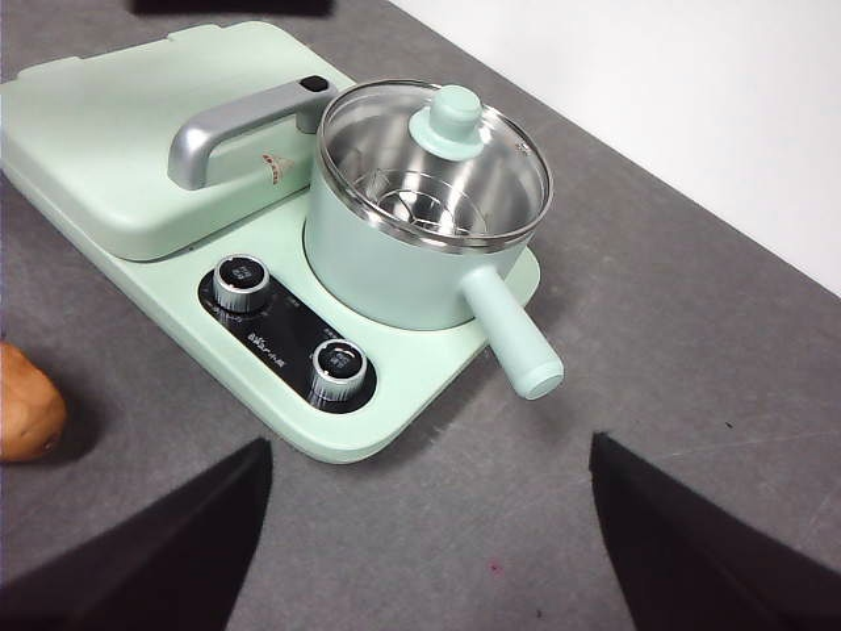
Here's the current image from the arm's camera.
From the camera's view, the lid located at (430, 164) is on which side of the potato: left or right? Format: JSON

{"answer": "right"}

Suppose the robot picks up the lid, then the potato. Which way does its hand move between the picks, left or right? Format: JSON

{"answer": "left"}

If you rotated this photo by 180 degrees, would the lid be the lower of the two, compared with the potato? Format: JSON

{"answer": "yes"}

